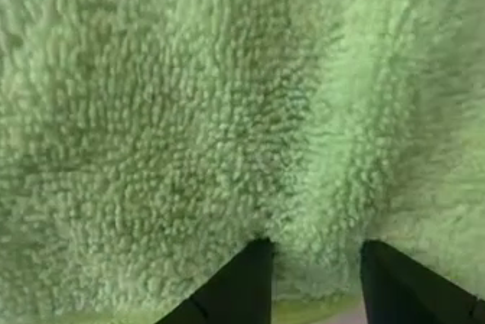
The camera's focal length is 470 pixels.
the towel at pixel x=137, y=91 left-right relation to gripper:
left
